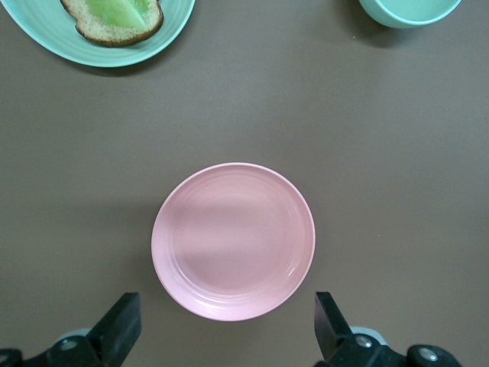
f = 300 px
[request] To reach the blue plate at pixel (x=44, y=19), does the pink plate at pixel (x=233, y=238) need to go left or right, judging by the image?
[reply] left
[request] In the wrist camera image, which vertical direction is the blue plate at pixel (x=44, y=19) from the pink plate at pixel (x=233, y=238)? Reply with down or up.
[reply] up
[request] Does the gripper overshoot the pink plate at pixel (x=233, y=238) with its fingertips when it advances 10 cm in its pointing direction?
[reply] No.
